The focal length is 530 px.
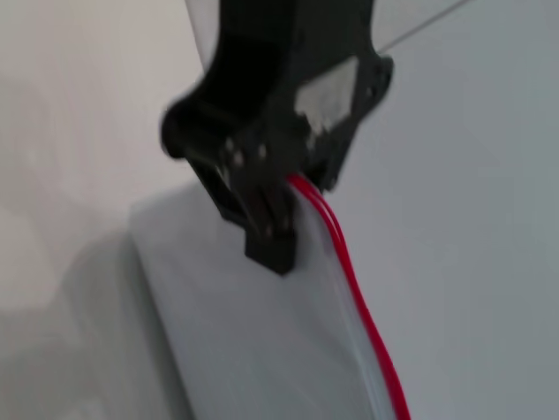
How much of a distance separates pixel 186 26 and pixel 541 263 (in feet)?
1.158

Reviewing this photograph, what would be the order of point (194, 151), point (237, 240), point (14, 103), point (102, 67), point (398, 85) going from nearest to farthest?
1. point (194, 151)
2. point (237, 240)
3. point (14, 103)
4. point (102, 67)
5. point (398, 85)

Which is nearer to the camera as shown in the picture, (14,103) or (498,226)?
(14,103)

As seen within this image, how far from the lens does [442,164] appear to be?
0.407m

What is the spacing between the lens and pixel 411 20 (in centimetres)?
45.3

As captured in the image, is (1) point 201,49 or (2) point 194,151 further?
(1) point 201,49

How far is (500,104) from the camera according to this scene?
1.303 ft

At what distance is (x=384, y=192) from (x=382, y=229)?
31 millimetres

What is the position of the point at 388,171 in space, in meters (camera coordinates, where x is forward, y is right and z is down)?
(0.428, 0.087, -0.031)

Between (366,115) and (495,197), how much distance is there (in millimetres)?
245

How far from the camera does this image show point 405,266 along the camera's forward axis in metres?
0.400

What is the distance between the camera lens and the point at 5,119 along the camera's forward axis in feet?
0.846

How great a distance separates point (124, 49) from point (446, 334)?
11.81 inches

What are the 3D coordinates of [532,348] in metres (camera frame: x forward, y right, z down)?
(0.350, 0.165, 0.090)

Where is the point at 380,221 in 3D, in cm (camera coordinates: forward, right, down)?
(41.9, 7.9, 0.9)

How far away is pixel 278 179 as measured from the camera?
14.4 cm

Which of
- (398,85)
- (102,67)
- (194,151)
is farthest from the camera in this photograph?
(398,85)

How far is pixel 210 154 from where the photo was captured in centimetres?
12.5

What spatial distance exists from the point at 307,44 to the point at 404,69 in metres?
0.340

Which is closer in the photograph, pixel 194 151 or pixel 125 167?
pixel 194 151

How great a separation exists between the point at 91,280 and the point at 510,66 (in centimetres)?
33.0

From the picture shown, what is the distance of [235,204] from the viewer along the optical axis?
0.515ft

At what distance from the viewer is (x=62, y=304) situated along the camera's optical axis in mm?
234
